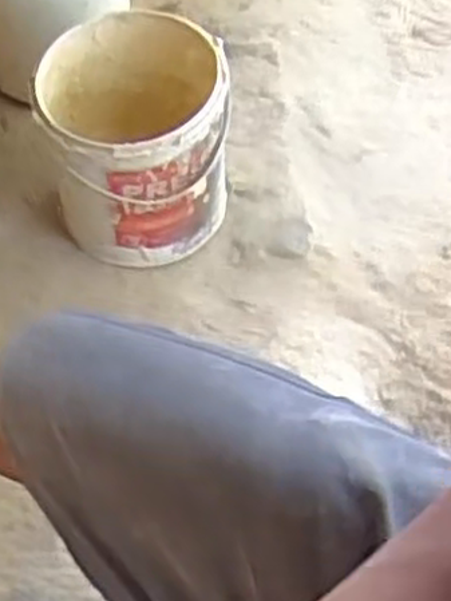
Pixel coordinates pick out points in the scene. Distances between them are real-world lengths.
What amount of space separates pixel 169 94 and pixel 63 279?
0.729ft

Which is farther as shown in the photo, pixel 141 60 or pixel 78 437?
pixel 141 60

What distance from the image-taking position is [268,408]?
0.546m

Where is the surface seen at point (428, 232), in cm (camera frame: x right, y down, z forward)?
(22.6, -7.8, 112.8)

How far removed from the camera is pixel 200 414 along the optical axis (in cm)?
53.6

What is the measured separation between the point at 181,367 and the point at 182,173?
38.6 centimetres

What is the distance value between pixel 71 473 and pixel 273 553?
0.379 feet

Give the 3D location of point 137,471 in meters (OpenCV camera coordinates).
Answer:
(-0.047, 0.090, 0.525)

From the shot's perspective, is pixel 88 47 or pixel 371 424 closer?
pixel 371 424

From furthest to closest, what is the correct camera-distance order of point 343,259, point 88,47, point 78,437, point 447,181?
point 447,181
point 343,259
point 88,47
point 78,437

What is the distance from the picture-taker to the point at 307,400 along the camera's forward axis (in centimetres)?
55.8

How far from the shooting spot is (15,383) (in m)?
0.541

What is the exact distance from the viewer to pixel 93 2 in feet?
3.304

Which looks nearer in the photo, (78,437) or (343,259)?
(78,437)

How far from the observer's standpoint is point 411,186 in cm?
114.9

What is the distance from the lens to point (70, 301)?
3.261ft

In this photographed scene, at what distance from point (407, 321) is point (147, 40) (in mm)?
401

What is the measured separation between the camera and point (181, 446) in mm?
524

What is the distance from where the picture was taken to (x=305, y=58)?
1.216 meters

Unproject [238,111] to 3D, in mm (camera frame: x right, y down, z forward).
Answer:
(14, -213, 1106)

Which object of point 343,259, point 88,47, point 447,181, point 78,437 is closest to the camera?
point 78,437

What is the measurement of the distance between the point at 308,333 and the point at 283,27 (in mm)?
437

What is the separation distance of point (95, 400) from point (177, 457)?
0.054m
